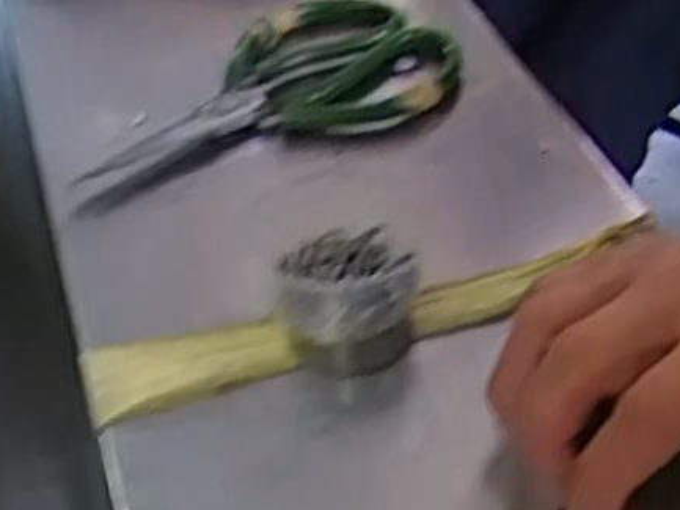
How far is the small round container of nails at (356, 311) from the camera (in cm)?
40.9
